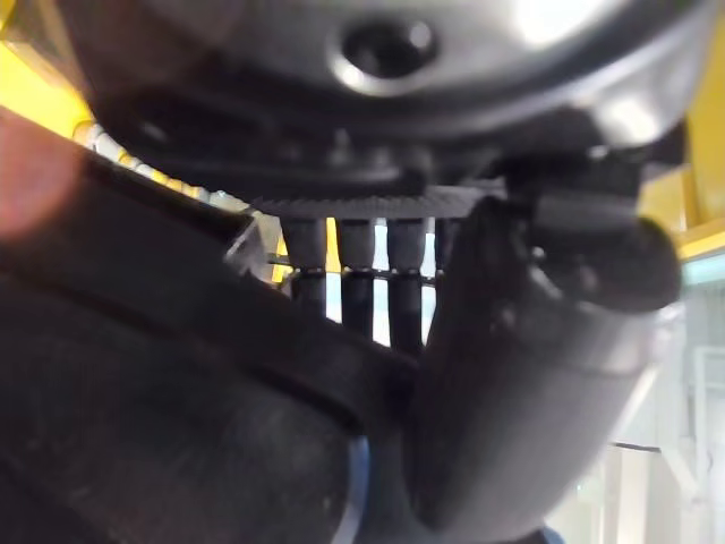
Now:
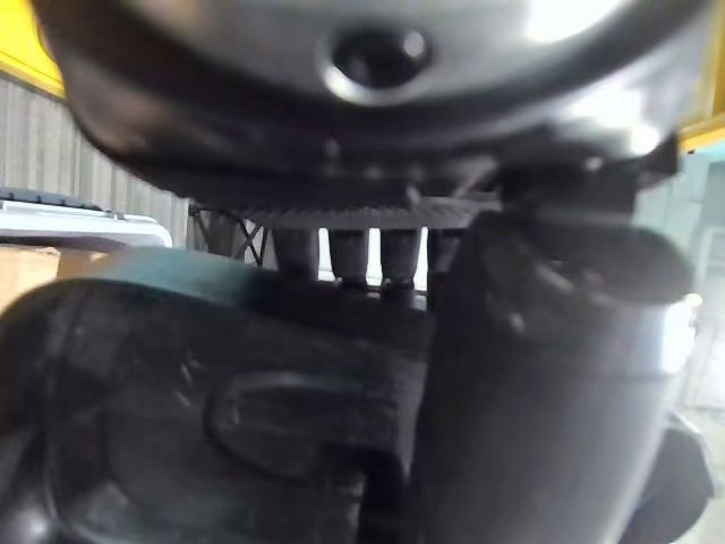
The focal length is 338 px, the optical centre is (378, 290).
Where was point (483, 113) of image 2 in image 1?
moved
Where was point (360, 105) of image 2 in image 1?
moved
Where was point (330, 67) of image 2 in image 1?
moved
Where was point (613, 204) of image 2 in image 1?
on the gripper
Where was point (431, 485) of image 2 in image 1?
on the gripper
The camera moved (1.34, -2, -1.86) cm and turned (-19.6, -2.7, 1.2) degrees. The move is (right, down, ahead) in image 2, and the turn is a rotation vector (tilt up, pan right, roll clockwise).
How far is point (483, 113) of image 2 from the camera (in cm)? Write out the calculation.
In image 1: it moved, so can't triangulate
Estimated depth ≈ 4.5 cm
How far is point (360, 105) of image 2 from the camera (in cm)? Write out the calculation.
In image 1: it moved, so can't triangulate
Estimated depth ≈ 4.7 cm
